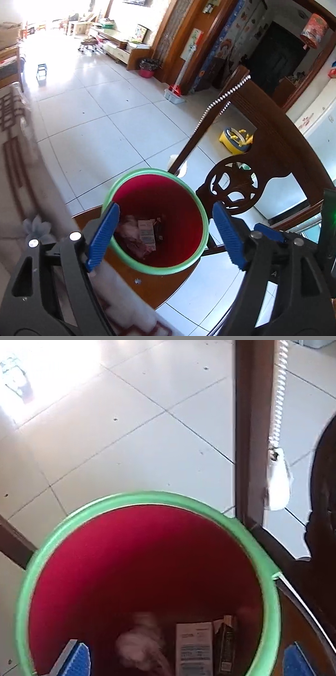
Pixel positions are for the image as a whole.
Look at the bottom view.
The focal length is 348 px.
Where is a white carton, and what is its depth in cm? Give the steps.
Location: (194, 659)
Edge pixels: (175, 661), (213, 660)
Apparent size = √((213 - 175)² + (661 - 660)²) = 38 px
Real size ≈ 5.1 cm
Depth = focal length · real size / apparent size = 348 · 5.1 / 38 = 46.7 cm
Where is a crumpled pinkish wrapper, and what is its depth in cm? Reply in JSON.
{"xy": [142, 637], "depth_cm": 46.1}
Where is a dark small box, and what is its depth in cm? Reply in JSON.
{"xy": [226, 642], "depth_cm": 46.7}
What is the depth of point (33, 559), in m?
0.33
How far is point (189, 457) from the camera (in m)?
1.27
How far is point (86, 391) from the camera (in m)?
1.65
